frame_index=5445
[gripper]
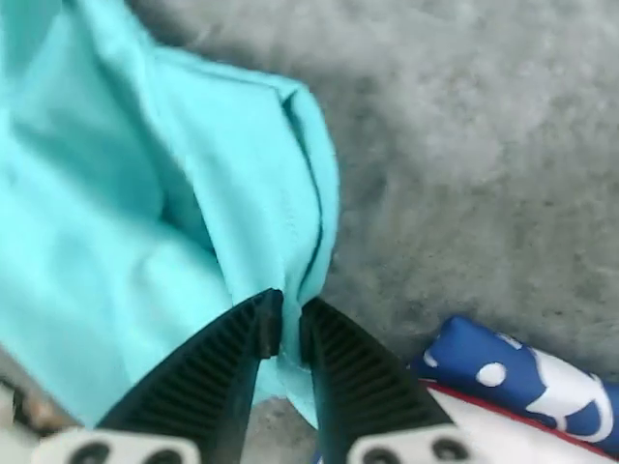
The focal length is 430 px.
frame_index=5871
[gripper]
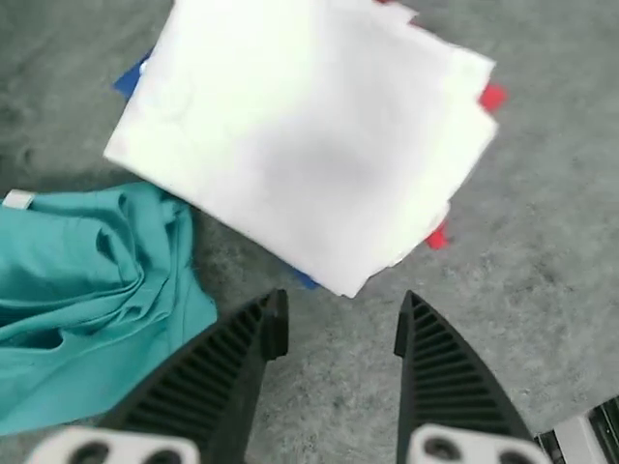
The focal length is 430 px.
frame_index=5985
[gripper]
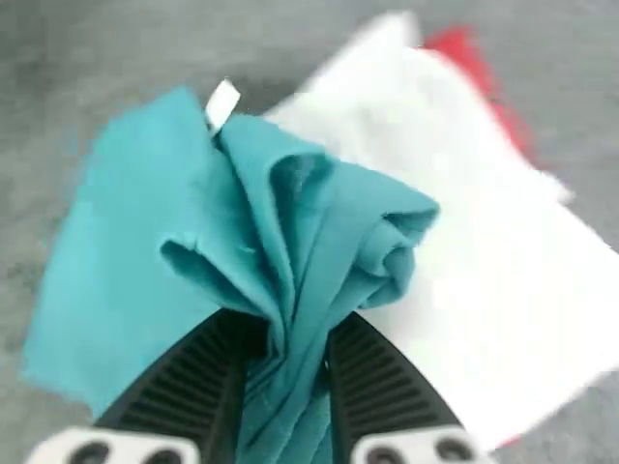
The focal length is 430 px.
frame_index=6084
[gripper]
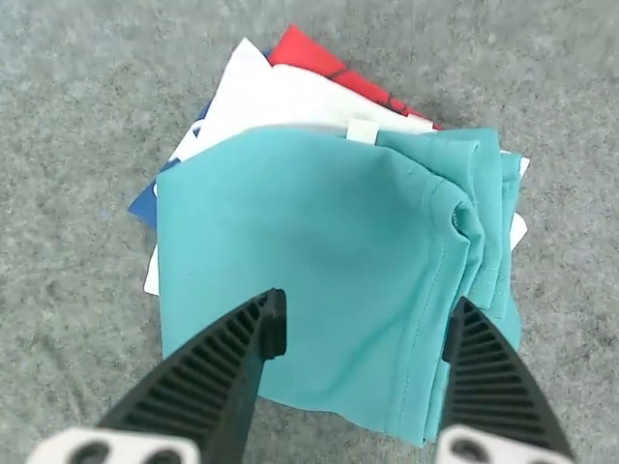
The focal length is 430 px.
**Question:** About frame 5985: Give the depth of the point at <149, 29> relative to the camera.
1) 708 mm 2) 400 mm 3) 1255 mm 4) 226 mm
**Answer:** 4

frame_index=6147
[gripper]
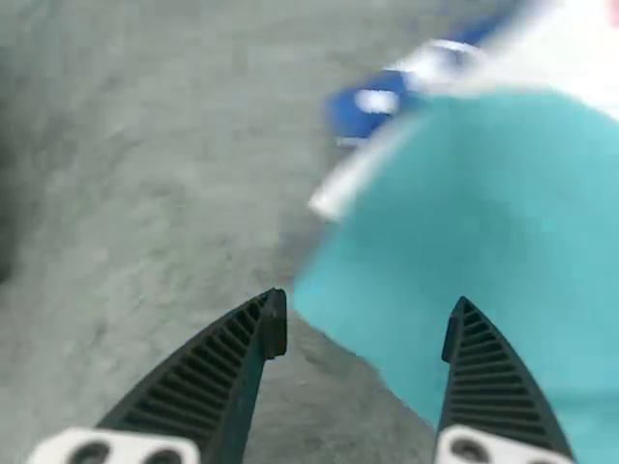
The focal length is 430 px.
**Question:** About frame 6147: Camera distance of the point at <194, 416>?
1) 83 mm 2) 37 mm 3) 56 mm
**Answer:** 1

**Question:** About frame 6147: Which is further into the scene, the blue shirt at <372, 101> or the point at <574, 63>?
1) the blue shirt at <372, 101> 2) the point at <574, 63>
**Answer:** 1

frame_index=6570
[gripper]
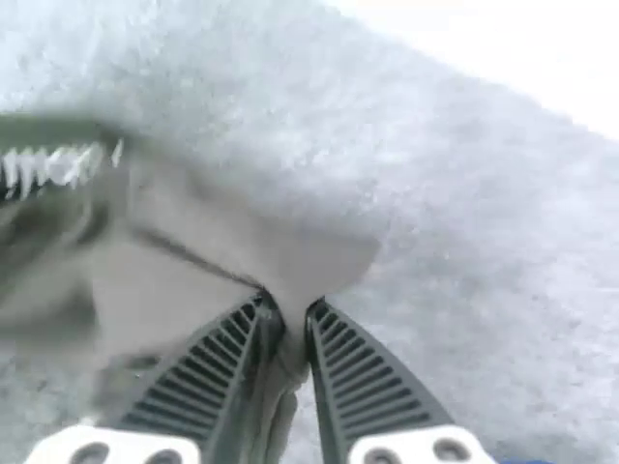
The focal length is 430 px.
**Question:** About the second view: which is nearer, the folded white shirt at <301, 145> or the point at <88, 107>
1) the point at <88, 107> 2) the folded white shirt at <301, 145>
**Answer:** 2

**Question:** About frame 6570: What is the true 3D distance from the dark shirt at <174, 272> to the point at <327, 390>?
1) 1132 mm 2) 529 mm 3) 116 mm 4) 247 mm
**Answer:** 3

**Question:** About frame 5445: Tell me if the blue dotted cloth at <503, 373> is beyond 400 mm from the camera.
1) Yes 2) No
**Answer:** 2

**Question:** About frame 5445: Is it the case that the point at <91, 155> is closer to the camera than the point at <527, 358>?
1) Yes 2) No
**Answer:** 1

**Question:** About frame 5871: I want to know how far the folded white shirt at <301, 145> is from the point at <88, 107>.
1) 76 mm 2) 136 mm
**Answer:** 2

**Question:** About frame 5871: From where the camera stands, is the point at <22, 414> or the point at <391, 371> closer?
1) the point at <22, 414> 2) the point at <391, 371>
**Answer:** 1

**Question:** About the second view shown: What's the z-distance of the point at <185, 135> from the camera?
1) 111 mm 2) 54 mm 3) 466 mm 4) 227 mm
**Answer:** 4

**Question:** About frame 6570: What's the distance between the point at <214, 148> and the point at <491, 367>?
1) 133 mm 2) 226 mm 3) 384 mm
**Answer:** 2

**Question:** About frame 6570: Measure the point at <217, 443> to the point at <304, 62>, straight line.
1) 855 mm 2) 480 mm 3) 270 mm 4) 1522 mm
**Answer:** 3

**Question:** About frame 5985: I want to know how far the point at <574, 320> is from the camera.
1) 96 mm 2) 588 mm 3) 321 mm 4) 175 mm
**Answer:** 4

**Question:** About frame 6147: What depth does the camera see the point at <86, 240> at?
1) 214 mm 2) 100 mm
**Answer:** 1

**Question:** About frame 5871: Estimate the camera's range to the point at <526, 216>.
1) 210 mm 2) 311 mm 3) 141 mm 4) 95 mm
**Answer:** 2

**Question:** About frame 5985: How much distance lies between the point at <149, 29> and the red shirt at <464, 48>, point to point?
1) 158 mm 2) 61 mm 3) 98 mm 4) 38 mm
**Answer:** 1

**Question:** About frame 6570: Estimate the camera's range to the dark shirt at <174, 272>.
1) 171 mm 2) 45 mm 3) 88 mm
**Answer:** 1

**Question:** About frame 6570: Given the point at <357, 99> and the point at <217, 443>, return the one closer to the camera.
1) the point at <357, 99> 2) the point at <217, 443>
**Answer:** 2

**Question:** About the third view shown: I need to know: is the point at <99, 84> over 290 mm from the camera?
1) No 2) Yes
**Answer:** 1

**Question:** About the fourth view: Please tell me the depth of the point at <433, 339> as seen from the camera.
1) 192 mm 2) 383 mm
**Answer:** 1

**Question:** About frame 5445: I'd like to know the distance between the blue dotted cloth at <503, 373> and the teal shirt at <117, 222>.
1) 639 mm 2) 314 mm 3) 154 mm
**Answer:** 3

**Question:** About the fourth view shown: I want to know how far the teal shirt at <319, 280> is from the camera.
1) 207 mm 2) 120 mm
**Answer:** 1

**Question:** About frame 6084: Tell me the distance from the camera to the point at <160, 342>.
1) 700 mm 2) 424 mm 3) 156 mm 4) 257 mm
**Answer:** 4

